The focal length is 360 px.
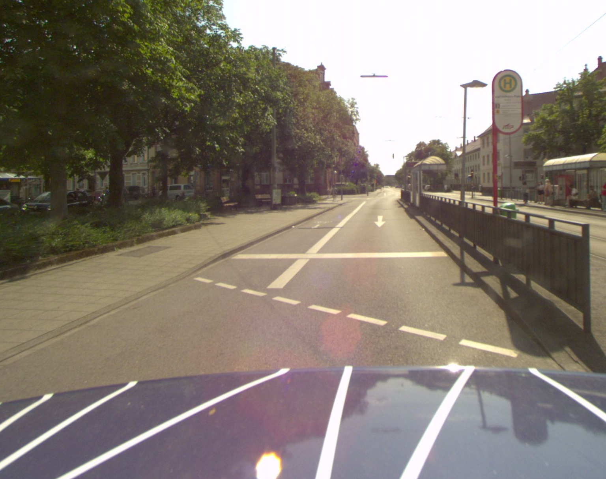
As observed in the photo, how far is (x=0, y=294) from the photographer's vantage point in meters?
6.54

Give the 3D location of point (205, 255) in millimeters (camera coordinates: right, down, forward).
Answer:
(-2273, 321, 9215)

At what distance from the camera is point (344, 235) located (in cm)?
1227

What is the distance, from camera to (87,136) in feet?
32.5

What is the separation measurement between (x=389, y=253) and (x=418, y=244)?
1460 millimetres

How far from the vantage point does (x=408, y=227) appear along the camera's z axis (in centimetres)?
1352

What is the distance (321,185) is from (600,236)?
141 feet

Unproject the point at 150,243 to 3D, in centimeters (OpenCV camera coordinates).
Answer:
(-396, 4, 1029)

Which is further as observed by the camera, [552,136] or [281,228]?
[552,136]

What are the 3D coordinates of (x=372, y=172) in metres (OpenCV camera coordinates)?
(13.60, -12.85, 66.74)

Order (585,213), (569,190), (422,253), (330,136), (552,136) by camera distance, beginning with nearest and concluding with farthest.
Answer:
1. (422,253)
2. (585,213)
3. (569,190)
4. (330,136)
5. (552,136)

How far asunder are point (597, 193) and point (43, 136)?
76.2 ft

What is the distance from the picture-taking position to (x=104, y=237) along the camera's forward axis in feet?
31.3

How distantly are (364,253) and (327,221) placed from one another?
28.5 ft

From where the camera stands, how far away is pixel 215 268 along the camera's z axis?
824 cm

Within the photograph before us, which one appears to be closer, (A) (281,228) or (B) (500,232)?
(B) (500,232)

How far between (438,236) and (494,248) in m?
4.54

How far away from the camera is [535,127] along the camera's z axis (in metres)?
42.2

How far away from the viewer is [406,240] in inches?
411

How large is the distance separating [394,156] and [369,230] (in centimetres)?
4284

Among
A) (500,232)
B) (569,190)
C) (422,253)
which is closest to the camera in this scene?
(500,232)

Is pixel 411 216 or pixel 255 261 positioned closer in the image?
pixel 255 261

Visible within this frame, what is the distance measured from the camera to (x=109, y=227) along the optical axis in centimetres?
1007
